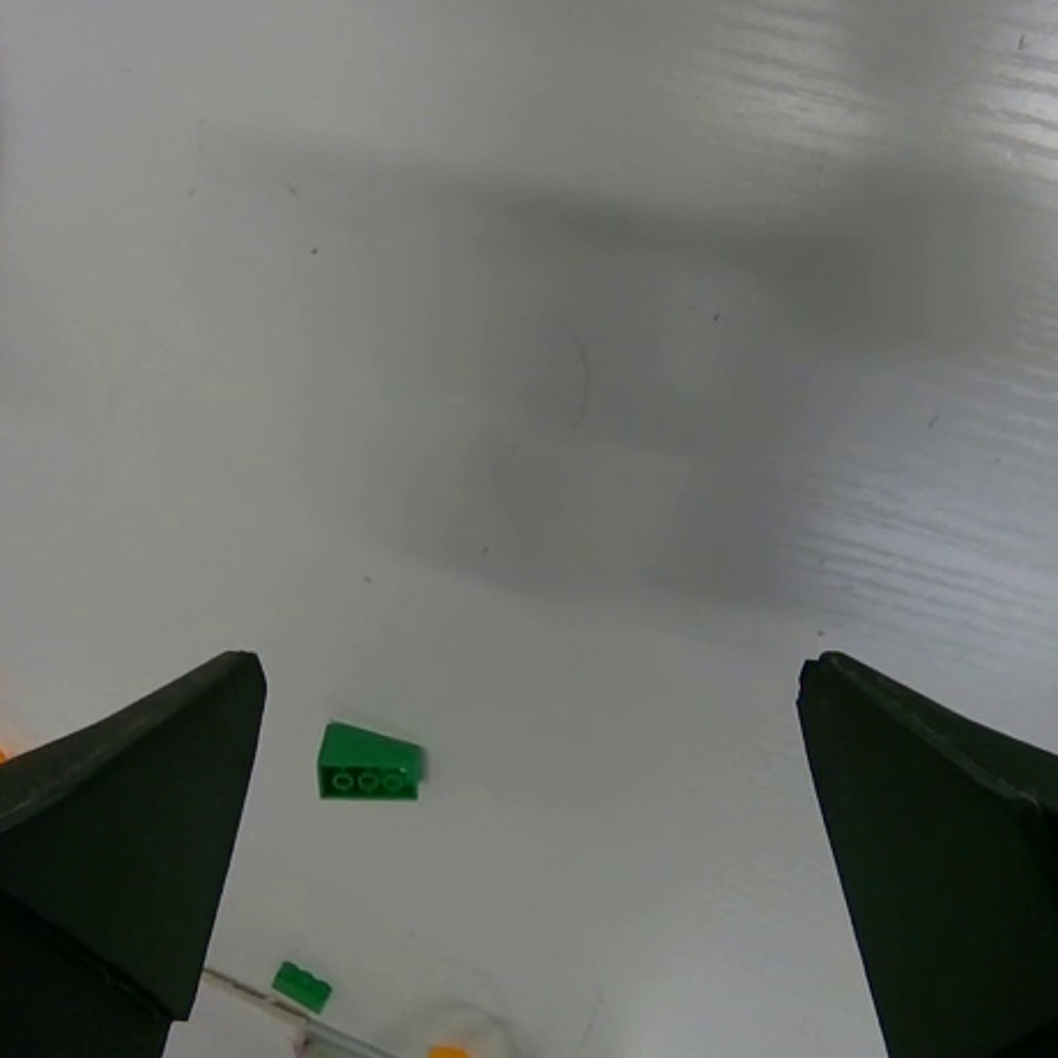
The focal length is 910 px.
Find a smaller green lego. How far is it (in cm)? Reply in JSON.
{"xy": [295, 983], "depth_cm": 37.7}
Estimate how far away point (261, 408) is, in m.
0.255
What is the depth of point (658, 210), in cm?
19.6
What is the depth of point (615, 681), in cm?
25.6
